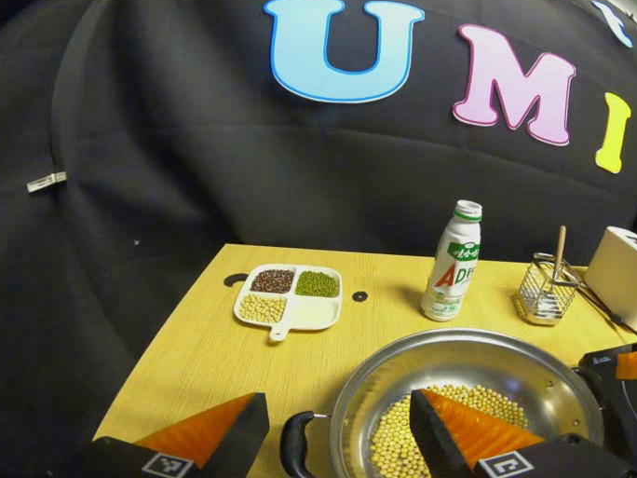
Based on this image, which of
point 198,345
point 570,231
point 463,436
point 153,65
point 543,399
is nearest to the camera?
point 463,436

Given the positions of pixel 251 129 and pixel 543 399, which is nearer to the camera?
pixel 543 399

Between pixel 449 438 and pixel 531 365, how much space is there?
269 mm

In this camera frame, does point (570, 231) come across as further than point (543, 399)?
Yes

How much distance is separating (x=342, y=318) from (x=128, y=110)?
0.660 m

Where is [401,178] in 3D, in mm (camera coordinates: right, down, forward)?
(178, -151, 616)

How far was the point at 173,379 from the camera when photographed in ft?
0.957

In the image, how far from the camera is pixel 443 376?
0.293m

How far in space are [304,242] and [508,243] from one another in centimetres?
52.7

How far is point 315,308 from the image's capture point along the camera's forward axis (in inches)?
16.99

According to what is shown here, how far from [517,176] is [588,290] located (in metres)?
0.359

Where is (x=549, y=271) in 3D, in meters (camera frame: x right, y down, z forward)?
(0.425, 0.060, 0.425)

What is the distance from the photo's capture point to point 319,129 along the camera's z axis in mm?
571

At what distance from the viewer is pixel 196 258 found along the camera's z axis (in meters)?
0.652

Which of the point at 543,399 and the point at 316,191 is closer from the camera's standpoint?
the point at 543,399

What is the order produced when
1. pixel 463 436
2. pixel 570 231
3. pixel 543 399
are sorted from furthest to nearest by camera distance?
pixel 570 231
pixel 543 399
pixel 463 436

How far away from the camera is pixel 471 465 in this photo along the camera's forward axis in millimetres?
64

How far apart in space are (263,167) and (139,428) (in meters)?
0.550

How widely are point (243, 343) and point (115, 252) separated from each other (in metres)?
0.477

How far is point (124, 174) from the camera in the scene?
1.820 feet

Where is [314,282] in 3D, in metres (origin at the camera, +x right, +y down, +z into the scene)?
(-0.007, 0.083, 0.494)

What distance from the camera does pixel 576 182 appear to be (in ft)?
1.909

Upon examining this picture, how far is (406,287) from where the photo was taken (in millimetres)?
518
